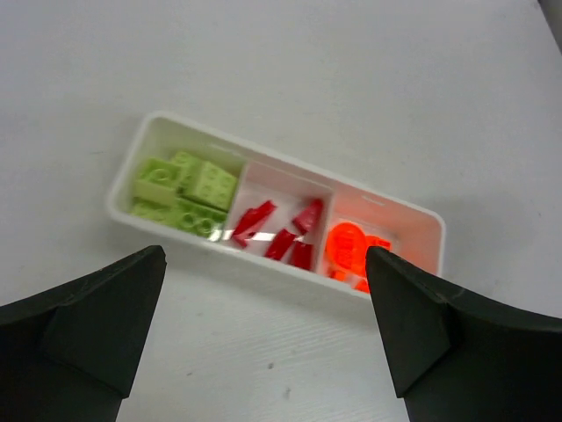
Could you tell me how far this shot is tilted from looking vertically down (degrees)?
23
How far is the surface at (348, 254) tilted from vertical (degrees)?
84
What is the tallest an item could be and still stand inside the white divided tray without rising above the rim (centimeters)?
6
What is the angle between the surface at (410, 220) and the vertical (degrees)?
5
